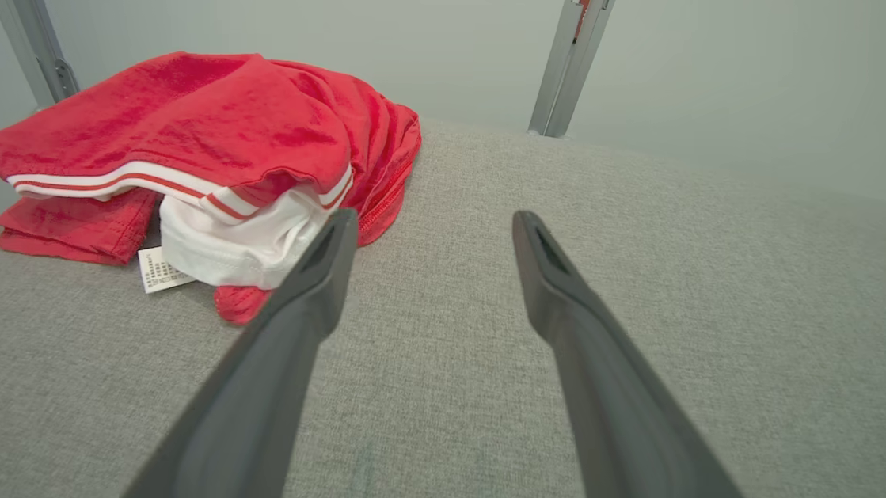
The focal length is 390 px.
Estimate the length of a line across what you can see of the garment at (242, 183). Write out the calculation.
Physical span ≈ 24.5 cm
Opposite edges: (31, 116), (386, 229)
Span in pixels = √((386 − 31)² + (229 − 116)²) = 373 px
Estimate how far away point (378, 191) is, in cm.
27.4
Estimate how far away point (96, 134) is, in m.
0.249
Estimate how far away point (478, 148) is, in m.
0.387
